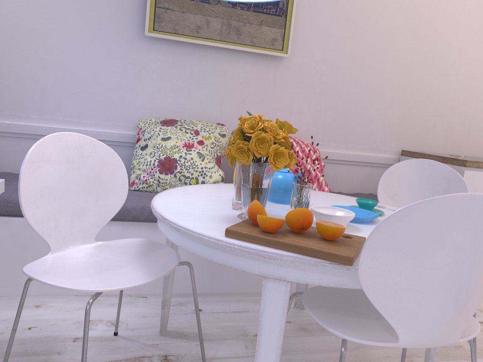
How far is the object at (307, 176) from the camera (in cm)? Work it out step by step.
Endpoints: (306, 141), (307, 208)
True size ≈ 25.0 cm
Size in pixels = sqrt((307 - 306)^2 + (208 - 141)^2) = 67 px
Focal length ≈ 420 px
Depth = focal length * true size / size in pixels = 420 * 25.0 / 67 = 156.7 cm
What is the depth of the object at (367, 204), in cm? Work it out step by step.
Endpoints: (355, 200), (376, 205)
True size ≈ 8.8 cm
Size in pixels = sqrt((376 - 355)^2 + (205 - 200)^2) = 22 px
Depth = focal length * true size / size in pixels = 420 * 8.8 / 22 = 168.0 cm
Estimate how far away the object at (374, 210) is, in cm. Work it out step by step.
Endpoints: (353, 205), (383, 213)
True size ≈ 12.8 cm
Size in pixels = sqrt((383 - 353)^2 + (213 - 205)^2) = 31 px
Depth = focal length * true size / size in pixels = 420 * 12.8 / 31 = 173.4 cm
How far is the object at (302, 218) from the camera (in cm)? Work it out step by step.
Endpoints: (247, 213), (345, 229)
True size ≈ 27.3 cm
Size in pixels = sqrt((345 - 247)^2 + (229 - 213)^2) = 99 px
Depth = focal length * true size / size in pixels = 420 * 27.3 / 99 = 115.8 cm
